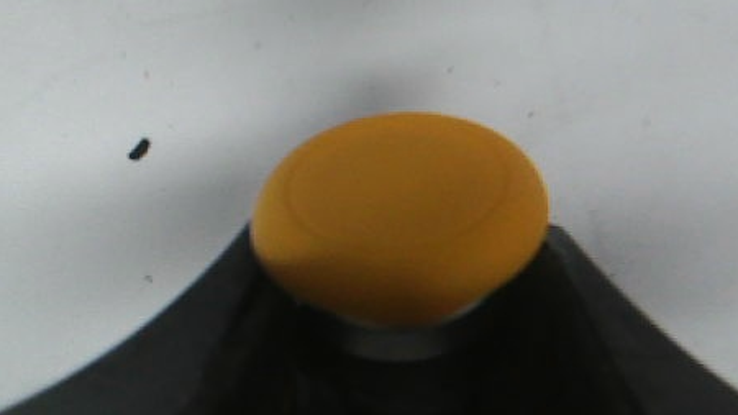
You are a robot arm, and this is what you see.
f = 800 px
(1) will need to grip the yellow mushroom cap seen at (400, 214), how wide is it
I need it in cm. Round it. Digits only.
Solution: 4
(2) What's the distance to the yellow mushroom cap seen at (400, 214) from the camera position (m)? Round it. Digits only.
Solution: 0.10
